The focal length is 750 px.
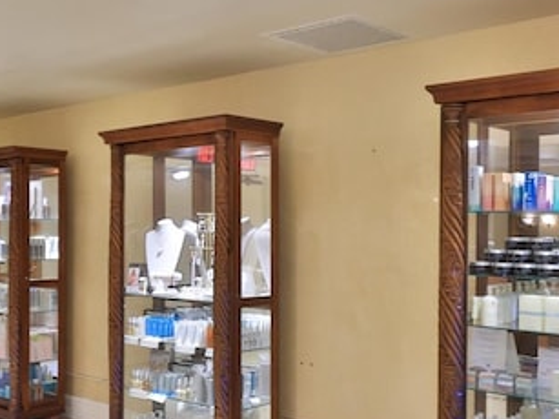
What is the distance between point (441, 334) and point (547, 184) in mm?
802

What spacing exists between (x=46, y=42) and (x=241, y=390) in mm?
2281

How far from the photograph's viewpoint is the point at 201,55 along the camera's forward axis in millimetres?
4515

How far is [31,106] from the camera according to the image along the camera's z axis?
6415 millimetres

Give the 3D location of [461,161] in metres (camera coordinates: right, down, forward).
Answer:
(0.80, -0.21, 3.32)

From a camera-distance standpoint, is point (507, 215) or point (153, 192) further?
point (153, 192)

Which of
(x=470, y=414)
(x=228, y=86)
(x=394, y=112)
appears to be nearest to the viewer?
(x=470, y=414)

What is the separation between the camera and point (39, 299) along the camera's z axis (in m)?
6.07

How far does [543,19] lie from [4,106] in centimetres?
454

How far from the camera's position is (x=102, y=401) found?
234 inches

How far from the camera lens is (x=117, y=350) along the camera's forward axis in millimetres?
4956

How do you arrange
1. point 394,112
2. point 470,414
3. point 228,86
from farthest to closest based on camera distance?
1. point 228,86
2. point 394,112
3. point 470,414

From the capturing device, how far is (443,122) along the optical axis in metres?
3.36

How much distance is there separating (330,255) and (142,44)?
1648mm

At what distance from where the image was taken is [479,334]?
3.37 metres

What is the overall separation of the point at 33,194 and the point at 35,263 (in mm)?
562

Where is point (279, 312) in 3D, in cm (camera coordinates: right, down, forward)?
(0, 65, 470)

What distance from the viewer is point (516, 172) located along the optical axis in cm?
334

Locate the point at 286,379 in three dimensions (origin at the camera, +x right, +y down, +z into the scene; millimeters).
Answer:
(46, 1088, 4742)

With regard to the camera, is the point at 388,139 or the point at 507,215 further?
the point at 388,139

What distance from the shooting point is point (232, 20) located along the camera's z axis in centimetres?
376

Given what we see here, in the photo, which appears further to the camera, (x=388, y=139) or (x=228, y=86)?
(x=228, y=86)

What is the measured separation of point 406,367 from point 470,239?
1127 millimetres
